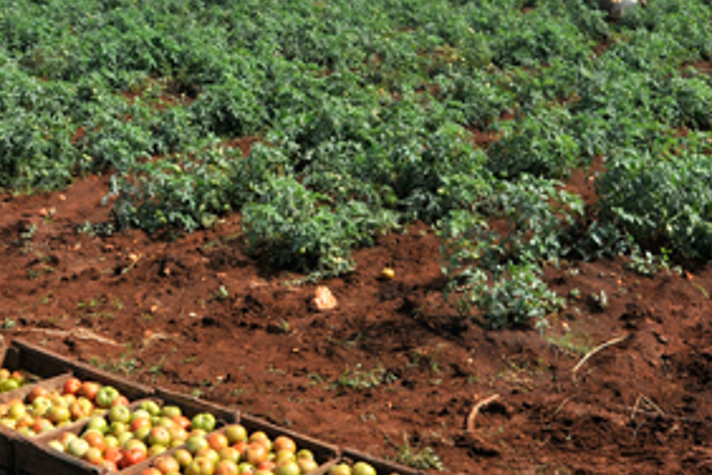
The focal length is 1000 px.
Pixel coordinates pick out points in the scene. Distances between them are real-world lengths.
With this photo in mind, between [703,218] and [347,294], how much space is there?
130 inches

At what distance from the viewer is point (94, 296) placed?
28.9 feet

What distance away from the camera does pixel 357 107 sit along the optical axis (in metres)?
12.5

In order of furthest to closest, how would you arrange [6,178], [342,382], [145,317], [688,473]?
1. [6,178]
2. [145,317]
3. [342,382]
4. [688,473]

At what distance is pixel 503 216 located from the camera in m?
9.56

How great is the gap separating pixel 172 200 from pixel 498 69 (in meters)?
9.44

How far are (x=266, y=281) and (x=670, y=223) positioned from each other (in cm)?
363

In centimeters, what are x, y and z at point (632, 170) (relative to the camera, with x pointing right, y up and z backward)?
(245, 59, -894)

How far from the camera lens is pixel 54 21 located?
2154 centimetres

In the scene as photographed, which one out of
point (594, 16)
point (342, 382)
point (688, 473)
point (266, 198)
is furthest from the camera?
point (594, 16)

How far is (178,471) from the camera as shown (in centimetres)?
497

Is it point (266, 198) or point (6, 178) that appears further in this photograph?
point (6, 178)

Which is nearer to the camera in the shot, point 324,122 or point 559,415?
point 559,415

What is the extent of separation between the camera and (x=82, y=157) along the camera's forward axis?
40.4ft

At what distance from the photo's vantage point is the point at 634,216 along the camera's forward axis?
8886mm

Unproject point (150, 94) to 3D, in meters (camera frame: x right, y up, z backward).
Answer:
(-3.19, 2.20, -15.60)

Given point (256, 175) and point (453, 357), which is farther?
point (256, 175)

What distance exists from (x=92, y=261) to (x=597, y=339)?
4.87 m

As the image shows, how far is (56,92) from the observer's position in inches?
570

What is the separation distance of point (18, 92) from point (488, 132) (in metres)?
6.49

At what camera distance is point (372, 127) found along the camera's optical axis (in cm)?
1211

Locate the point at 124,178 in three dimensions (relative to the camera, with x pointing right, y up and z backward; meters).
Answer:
(-2.46, 0.63, -10.68)

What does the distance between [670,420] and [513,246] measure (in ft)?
7.91
